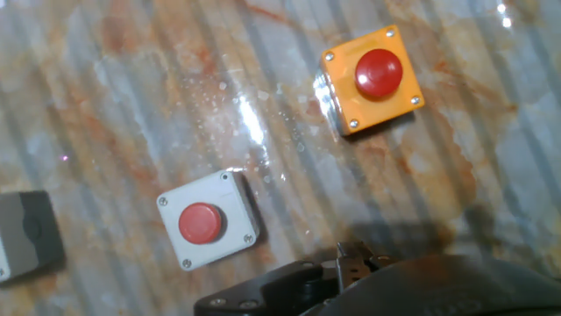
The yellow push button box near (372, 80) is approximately 7.4 cm in width.
